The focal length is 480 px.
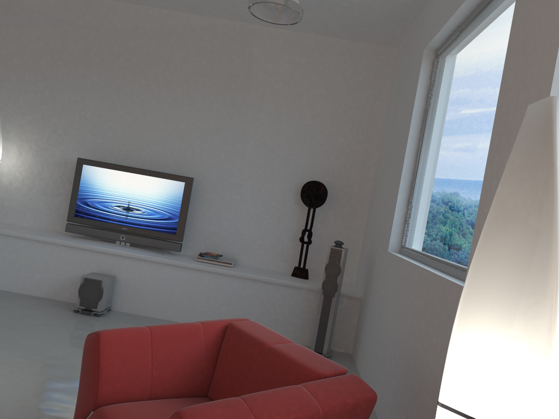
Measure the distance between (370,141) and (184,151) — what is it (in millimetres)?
2225

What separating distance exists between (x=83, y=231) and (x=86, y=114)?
142 centimetres

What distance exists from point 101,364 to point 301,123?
406 centimetres

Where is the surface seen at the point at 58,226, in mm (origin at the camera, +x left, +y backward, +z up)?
(2672, -5845, -208)

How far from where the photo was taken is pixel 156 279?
5217 mm

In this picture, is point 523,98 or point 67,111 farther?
point 67,111

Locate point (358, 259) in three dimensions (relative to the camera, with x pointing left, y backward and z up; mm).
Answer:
(-939, -5761, -594)

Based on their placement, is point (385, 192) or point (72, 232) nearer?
point (385, 192)

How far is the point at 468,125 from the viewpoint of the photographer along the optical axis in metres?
3.12

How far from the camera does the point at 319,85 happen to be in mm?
5760

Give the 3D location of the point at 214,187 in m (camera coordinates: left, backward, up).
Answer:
(0.78, -5.80, 0.26)

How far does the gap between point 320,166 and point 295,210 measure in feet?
1.99

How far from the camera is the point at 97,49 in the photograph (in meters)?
5.82

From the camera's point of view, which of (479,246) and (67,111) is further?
(67,111)

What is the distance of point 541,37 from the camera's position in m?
1.58

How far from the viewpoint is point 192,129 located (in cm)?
580

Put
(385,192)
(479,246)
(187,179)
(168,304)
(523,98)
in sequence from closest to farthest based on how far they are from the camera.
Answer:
(479,246)
(523,98)
(385,192)
(168,304)
(187,179)

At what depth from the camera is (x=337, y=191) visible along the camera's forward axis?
5764 mm

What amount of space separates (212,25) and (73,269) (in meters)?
3.23

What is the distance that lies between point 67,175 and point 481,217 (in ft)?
17.2

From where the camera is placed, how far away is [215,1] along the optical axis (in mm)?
5276

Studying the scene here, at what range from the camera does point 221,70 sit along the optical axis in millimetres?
5785

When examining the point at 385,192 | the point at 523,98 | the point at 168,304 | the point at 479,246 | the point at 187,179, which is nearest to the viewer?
the point at 479,246
